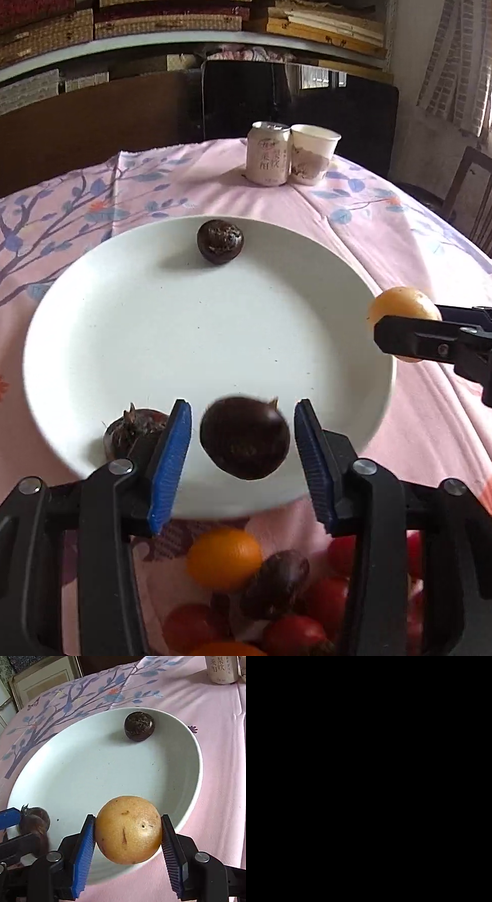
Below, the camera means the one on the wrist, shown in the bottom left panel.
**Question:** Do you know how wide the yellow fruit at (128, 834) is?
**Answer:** 38 mm

